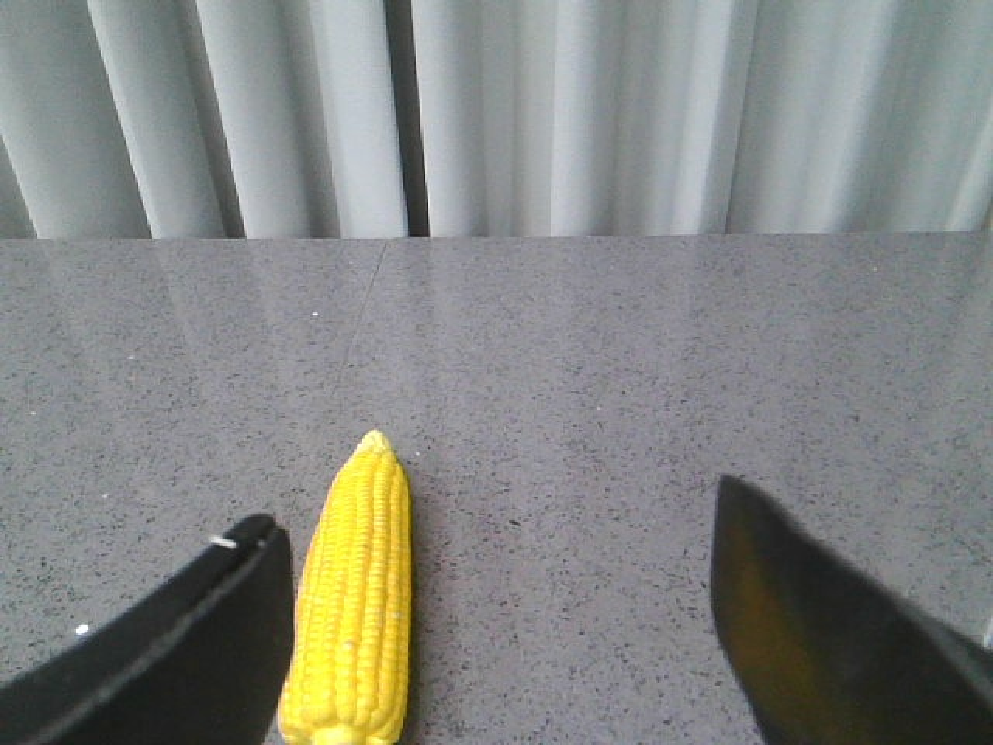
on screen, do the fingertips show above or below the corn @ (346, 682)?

above

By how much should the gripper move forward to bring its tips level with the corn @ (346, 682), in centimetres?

13 centimetres

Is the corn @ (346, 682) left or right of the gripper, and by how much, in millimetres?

58 millimetres left

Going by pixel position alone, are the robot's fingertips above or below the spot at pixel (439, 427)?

below

